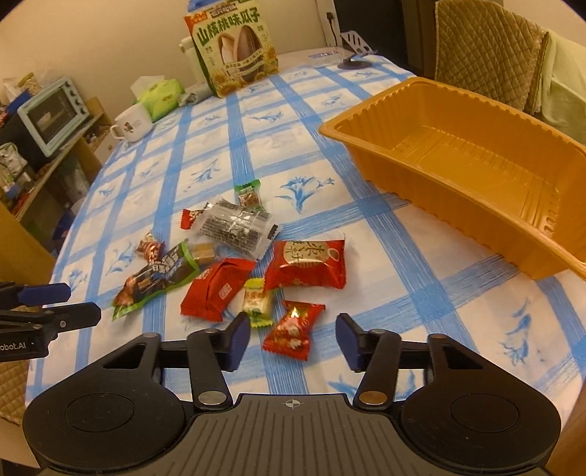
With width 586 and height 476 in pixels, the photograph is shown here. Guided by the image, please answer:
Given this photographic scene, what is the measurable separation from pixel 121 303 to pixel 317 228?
0.212 metres

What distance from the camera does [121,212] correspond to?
381 millimetres

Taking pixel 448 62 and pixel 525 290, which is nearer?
pixel 525 290

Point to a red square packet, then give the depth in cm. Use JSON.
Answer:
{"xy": [216, 289], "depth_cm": 21.6}

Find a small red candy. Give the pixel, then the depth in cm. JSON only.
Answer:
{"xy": [293, 331], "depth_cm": 18.2}

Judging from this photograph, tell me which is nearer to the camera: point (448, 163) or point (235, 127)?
point (448, 163)

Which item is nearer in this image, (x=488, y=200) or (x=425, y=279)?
(x=488, y=200)

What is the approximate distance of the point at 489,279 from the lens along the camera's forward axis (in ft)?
0.598

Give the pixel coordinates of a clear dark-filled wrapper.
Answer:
(238, 229)

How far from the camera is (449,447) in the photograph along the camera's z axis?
0.037 metres

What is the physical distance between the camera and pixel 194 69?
27.34 inches

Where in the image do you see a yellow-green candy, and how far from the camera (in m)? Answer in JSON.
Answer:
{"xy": [256, 302], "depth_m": 0.211}

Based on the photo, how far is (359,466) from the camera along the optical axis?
3.7 cm

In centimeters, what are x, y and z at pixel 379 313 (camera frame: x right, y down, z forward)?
(6.5, 4.5, 19.3)

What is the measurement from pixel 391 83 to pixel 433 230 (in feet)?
1.270

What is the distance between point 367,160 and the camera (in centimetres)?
24.2

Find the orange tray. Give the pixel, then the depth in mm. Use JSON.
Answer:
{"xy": [414, 106], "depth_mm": 305}

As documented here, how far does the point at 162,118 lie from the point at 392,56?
0.922 meters

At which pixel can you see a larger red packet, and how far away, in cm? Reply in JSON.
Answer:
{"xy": [311, 266], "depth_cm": 20.3}

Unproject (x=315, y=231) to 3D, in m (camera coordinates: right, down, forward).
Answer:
(0.022, -0.020, 0.255)

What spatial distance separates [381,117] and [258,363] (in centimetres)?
28.1

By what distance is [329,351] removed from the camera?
0.186 m

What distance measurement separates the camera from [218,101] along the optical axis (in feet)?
1.897
